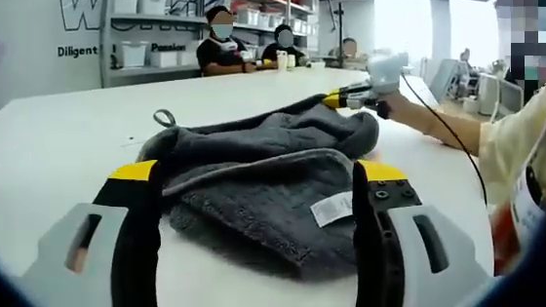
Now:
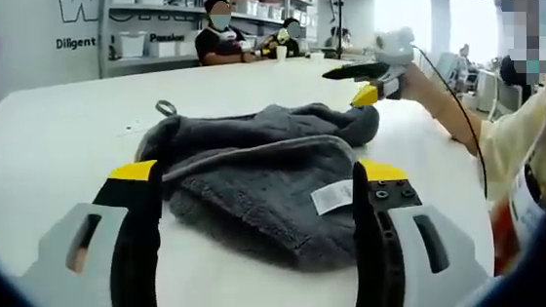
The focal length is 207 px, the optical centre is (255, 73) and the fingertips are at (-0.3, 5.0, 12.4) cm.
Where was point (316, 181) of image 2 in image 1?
[315, 194]
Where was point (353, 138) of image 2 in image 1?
[351, 151]
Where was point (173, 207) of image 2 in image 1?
[173, 221]
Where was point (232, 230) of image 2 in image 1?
[233, 244]
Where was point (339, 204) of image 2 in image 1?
[339, 215]
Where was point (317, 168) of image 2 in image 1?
[316, 181]
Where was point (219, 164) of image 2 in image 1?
[219, 179]
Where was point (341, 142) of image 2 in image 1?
[339, 155]
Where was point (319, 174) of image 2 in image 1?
[318, 187]
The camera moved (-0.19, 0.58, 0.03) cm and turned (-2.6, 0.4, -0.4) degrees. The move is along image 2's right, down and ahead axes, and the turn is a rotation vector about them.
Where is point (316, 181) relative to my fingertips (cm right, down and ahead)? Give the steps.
Same point in image 1: (315, 194)
Lens distortion: too large to triangulate
Depth ≈ 17.4 cm
Right of the camera ≈ 5.8 cm
Down from the camera ≈ 10.4 cm
From the fingertips = (right, down, depth) - fingertips = (5.8, 10.4, 17.4) - (-0.3, 5.0, 12.4) = (6.1, 5.4, 5.0) cm
If I closed now, would that point be between the fingertips? no
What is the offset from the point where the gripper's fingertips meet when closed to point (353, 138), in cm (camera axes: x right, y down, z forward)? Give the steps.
Same point in image 1: (351, 151)
Lens distortion: too large to triangulate
Depth ≈ 29.9 cm
Right of the camera ≈ 15.9 cm
Down from the camera ≈ 10.6 cm
From the fingertips = (right, down, depth) - fingertips = (15.9, 10.6, 29.9) - (-0.3, 5.0, 12.4) = (16.2, 5.6, 17.5) cm
If I closed now, would that point be between the fingertips? no
